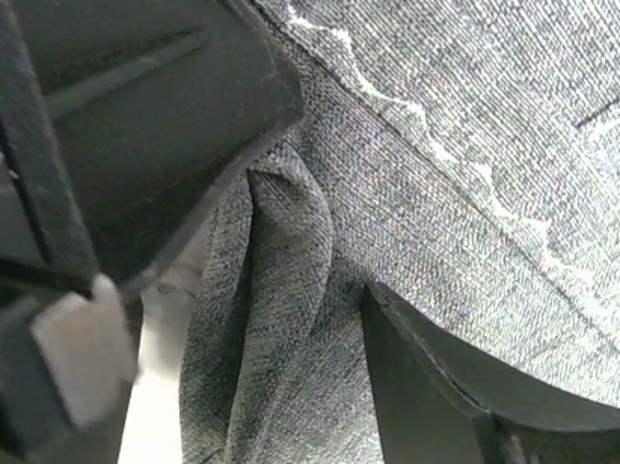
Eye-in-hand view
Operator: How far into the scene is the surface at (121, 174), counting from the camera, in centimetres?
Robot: 8 centimetres.
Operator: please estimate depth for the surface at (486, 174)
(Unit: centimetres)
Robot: 14 centimetres.
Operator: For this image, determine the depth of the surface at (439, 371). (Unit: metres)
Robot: 0.09 metres.
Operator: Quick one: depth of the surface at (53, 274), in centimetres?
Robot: 5 centimetres.
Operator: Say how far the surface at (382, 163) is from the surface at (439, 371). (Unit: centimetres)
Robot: 6 centimetres.
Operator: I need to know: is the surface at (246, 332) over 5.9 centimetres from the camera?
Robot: Yes.
